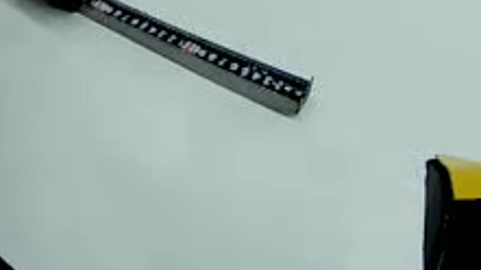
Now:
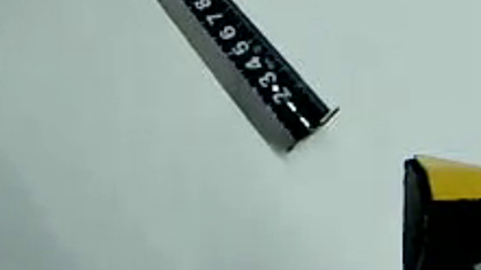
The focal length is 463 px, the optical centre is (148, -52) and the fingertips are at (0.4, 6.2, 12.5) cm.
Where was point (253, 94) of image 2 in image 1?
[264, 91]
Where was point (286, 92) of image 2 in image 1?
[280, 82]
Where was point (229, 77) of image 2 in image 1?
[245, 88]
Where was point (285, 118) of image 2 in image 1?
[287, 94]
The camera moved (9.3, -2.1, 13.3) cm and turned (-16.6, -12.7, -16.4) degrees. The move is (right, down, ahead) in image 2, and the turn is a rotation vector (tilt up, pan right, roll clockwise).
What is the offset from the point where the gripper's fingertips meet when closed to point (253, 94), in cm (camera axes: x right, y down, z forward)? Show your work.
Same point in image 1: (264, 91)
Lens distortion: too large to triangulate
Depth by eye ≈ 19.3 cm
Right of the camera ≈ 4.6 cm
Down from the camera ≈ 6.4 cm
Offset = (right, down, depth) - fingertips = (4.6, 6.4, 19.3) - (0.4, 6.2, 12.5) = (4.2, 0.2, 6.8) cm
Between the fingers? no
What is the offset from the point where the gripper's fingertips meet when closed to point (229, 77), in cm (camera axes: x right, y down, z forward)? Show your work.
Same point in image 1: (245, 88)
Lens distortion: small
Corrected for the turn = (245, 88) rotated by (16.6, 12.7, 16.4) degrees = (324, -8)
Parallax in x = 324 - 229 = 95 px
Pixels from centre = 324 - 148 = 176 px
Depth = (focal length × move right - pixels from centre × move ahead) / parallax = (463 × 9.3 - 176 × 13.3) / 95 = (4305.9 - 2340.8) / 95 = 1965.1 / 95 = 20.7 cm
Right of the camera ≈ 3.8 cm
Down from the camera ≈ 6.0 cm
Offset = (right, down, depth) - fingertips = (3.8, 6.0, 20.7) - (0.4, 6.2, 12.5) = (3.4, -0.2, 8.2) cm
Between the fingers? no
